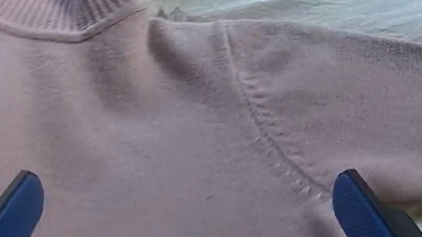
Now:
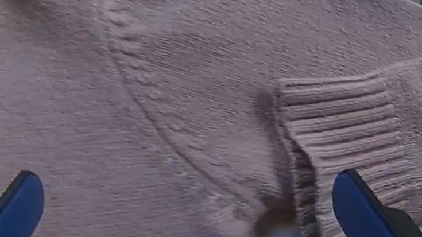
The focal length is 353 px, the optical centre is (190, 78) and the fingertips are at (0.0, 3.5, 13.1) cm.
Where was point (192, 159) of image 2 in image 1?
[303, 171]
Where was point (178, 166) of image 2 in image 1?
[294, 176]
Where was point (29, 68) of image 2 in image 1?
[189, 116]
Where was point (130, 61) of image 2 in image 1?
[260, 110]
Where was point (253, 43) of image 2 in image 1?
[342, 95]
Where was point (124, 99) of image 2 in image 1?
[257, 135]
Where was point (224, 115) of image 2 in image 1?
[324, 142]
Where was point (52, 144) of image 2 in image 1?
[206, 164]
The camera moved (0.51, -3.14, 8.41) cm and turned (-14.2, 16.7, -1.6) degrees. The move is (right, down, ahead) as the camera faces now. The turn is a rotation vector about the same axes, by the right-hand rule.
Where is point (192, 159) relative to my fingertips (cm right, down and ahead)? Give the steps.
In image 1: (303, 171)
Lens distortion: too large to triangulate
Depth ~ 15.6 cm
Right of the camera = (x - centre x) * depth / focal length = (192 - 190) * 15.6 / 353 = 0.1 cm
Down from the camera = (y - centre y) * depth / focal length = (159 - 78) * 15.6 / 353 = 3.6 cm
From the fingertips = (right, down, depth) - fingertips = (0.1, 3.6, 15.6) - (0.0, 3.5, 13.1) = (0.1, 0.1, 2.5) cm
Between the fingers? no
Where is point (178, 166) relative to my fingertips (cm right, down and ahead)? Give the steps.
In image 1: (294, 176)
Lens distortion: small
With the camera's turn undone = (294, 176) rotated by (14.2, -16.7, 1.6) degrees = (185, 85)
Parallax in y = 85 - 166 = -81 px
Pixels from centre = 85 - 78 = 7 px
Depth = (focal length * move down - pixels from centre * move ahead) / parallax = (353 * (-3.14) - 7 * 8.41) / (-81) = (-1108.42 - 58.87) / (-81) = -1167.29 / (-81) = 14.4 cm
Right of the camera = (x - centre x) * depth / focal length = (178 - 190) * 14.4 / 353 = -0.5 cm
Down from the camera = (y - centre y) * depth / focal length = (166 - 78) * 14.4 / 353 = 3.6 cm
From the fingertips = (right, down, depth) - fingertips = (-0.5, 3.6, 14.4) - (0.0, 3.5, 13.1) = (-0.5, 0.1, 1.3) cm
Between the fingers? maybe
